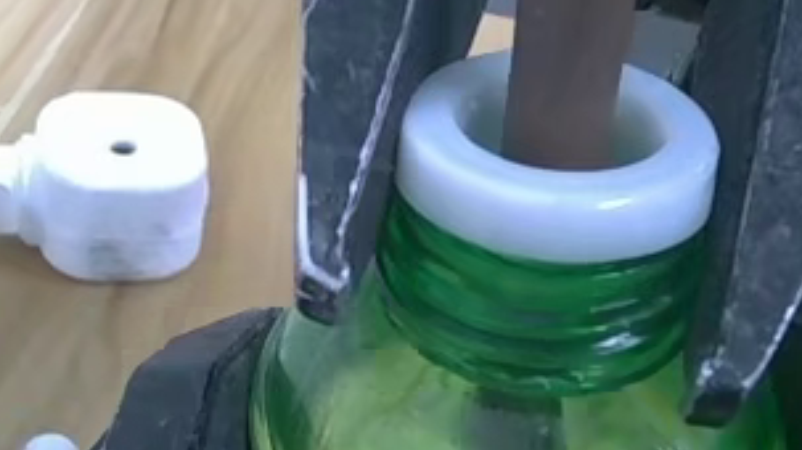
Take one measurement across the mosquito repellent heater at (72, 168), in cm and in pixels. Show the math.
True span ≈ 5.9 cm
Edge pixels: (72, 93), (72, 276)
Apparent span = 276 − 93 = 183 px
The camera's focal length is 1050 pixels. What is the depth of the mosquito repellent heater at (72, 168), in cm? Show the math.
Depth = focal length × true span / apparent span = 1050 × 5.9 / 183 = 33.9 cm
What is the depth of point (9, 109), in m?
0.381
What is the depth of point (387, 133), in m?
0.073
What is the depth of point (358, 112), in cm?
7.3
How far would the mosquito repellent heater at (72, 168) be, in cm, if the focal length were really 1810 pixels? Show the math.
Depth = focal length × true span / apparent span = 1810 × 5.9 / 183 = 58.4 cm
